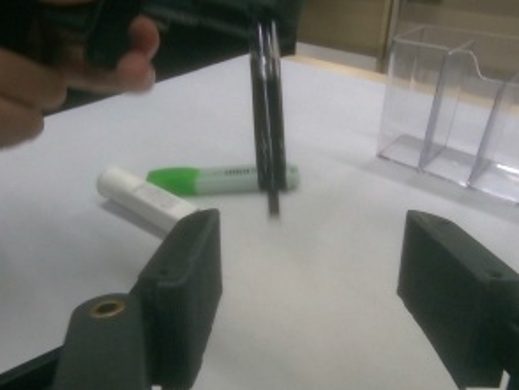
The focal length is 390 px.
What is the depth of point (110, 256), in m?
0.25
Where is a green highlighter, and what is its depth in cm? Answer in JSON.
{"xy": [184, 180], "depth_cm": 30.2}
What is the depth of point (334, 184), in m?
0.32
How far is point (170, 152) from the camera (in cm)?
36.2
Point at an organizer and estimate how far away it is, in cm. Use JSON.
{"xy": [484, 89], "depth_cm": 26.4}
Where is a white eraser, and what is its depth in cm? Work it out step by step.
Location: (124, 189)
Edges: (138, 213), (152, 185)
Size in pixels = sqrt((152 - 138)^2 + (213 - 185)^2) = 31 px
Physical size: about 2.2 cm
Distance = focal length * physical size / size in pixels = 390 * 2.2 / 31 = 27.7 cm
